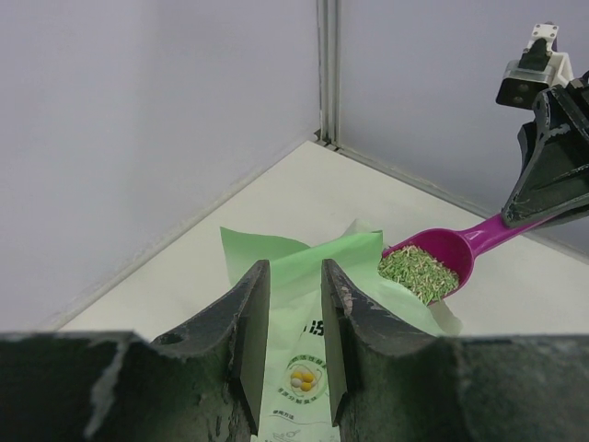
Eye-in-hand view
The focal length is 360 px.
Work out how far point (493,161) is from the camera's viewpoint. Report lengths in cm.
It's about 64.5 cm away.
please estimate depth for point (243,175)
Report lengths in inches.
28.5 in.
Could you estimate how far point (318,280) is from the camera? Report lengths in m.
Approximately 0.249 m.
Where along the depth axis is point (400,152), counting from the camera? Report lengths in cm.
Approximately 77.1 cm.
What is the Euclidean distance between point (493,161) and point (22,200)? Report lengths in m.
About 0.724 m, straight-line.
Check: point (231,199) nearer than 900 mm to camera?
Yes.
